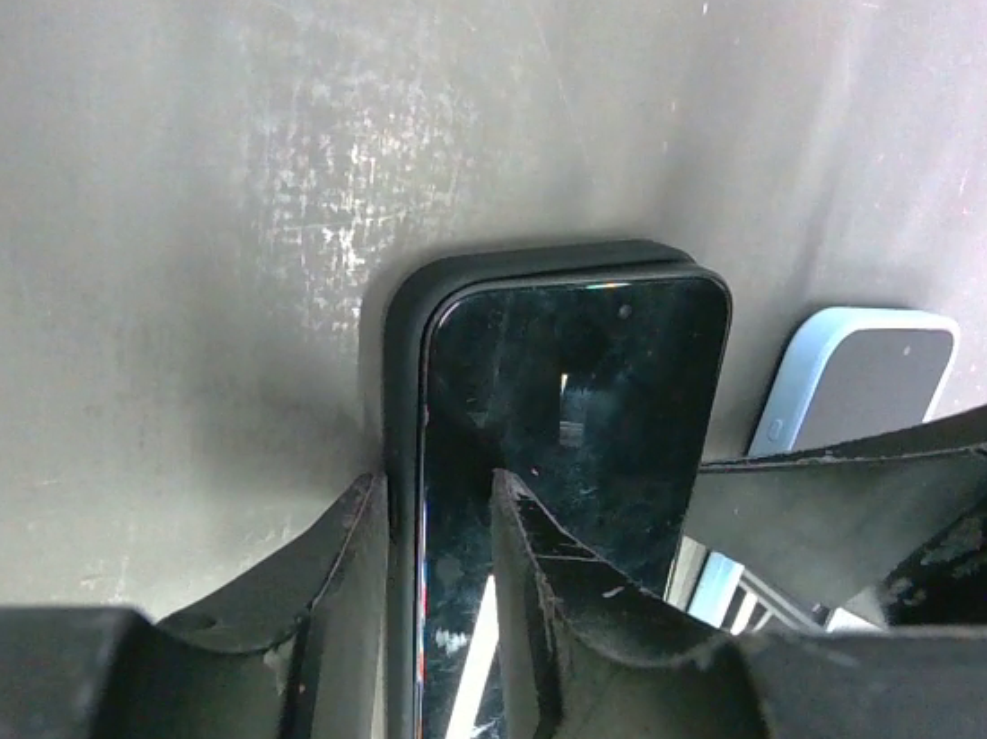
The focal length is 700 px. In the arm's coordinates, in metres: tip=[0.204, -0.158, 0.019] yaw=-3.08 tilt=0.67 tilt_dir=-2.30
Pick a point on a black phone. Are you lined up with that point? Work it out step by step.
Black phone: at (553, 365)
Spot straight below the gripper: (437, 491)
Offset right in the picture ≈ 0.023 m
Offset up in the picture ≈ 0.028 m
Picture right, in the arm's axes = (cos(yaw), sin(yaw)) = (cos(-3.08), sin(-3.08)) = (-0.998, -0.062)
Picture up, in the arm's axes = (-sin(yaw), cos(yaw)) = (0.062, -0.998)
Move = offset right · picture right + offset up · picture up = 0.023 · (-0.998, -0.062) + 0.028 · (0.062, -0.998) = (-0.021, -0.029) m
Goal = tip + move = (0.204, -0.158) + (-0.021, -0.029) = (0.183, -0.187) m
Distance to move = √((-0.021)² + (-0.029)²) = 0.036 m
Lined up (within 0.02 m)? 0.036 ≥ 0.02, so no
